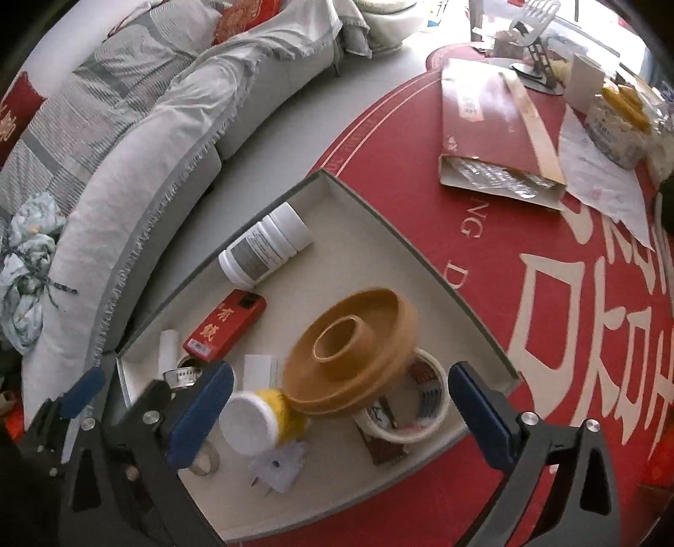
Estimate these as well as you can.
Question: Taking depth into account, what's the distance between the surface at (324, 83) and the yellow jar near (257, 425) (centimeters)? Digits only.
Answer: 152.2

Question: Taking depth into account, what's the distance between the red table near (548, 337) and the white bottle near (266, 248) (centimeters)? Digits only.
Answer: 21.4

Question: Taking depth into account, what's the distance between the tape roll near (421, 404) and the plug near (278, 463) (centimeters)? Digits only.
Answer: 9.9

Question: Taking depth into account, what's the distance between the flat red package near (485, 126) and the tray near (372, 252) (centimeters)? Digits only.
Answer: 17.6

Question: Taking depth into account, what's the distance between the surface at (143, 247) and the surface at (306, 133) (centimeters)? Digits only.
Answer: 76.4

